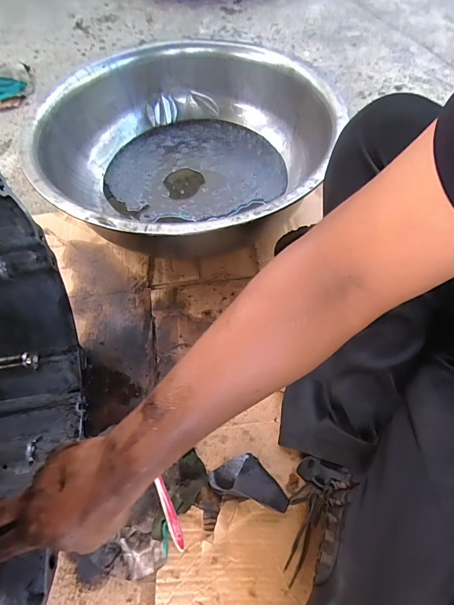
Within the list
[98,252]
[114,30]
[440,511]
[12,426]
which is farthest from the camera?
[114,30]

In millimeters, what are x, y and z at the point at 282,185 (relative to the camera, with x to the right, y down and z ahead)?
(107, -224, 695)

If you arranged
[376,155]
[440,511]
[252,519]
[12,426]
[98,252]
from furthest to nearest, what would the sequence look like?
1. [98,252]
2. [12,426]
3. [252,519]
4. [376,155]
5. [440,511]

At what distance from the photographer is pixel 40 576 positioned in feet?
1.13

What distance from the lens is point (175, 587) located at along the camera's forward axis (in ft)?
1.30

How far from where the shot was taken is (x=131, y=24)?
1.03 m

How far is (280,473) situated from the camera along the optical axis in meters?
0.46

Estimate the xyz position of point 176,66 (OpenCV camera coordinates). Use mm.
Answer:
(-100, -472, 726)

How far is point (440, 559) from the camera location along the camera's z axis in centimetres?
25.4

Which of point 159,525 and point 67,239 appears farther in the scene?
point 67,239

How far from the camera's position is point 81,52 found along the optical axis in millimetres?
968

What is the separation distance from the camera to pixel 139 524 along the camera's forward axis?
42.3cm

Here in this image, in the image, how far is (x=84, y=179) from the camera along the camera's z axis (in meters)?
0.68

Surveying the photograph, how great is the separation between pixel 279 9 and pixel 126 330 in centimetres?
105.1

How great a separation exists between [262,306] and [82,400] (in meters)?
0.35

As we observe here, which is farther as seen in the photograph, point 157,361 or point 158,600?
point 157,361

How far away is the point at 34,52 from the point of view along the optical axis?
974 mm

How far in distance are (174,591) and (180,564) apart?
2.5 centimetres

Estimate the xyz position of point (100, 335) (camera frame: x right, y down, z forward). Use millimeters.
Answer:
(-194, 50, 559)

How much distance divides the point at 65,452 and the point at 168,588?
20.3 cm

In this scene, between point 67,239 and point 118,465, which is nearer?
point 118,465

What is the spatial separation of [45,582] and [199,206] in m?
0.56

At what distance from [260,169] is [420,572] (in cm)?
64.0
